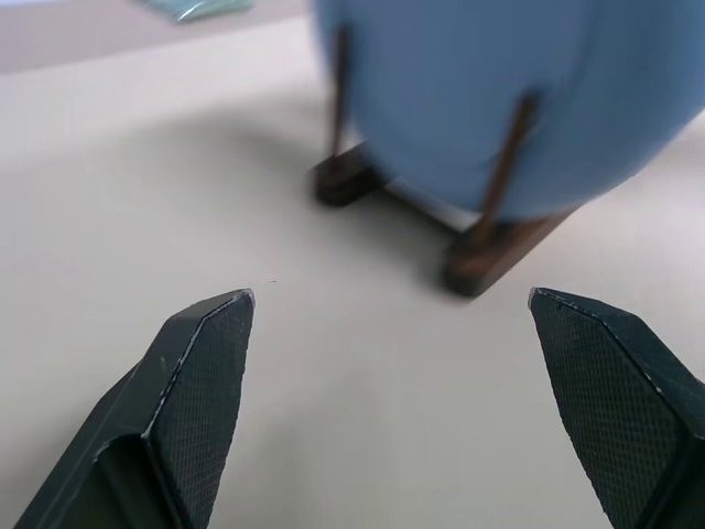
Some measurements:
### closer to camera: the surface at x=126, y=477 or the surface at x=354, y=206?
surface at x=126, y=477

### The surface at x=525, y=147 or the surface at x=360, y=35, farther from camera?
surface at x=360, y=35

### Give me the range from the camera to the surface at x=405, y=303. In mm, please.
206

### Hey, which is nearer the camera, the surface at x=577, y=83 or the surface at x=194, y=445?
surface at x=194, y=445

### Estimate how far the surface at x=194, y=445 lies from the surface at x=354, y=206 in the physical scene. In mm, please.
201

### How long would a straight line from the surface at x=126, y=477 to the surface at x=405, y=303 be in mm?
159

